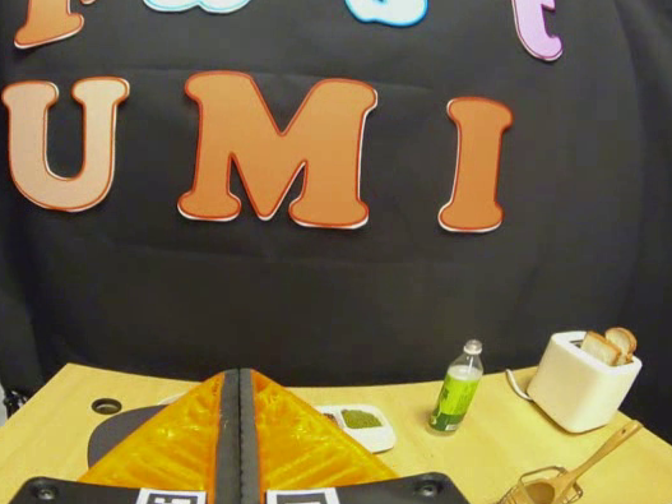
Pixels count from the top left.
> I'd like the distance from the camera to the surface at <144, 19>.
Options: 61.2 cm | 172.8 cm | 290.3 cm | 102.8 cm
61.2 cm
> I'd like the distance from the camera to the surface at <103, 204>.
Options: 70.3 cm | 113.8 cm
70.3 cm
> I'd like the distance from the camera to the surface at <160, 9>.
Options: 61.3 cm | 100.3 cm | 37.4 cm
61.3 cm
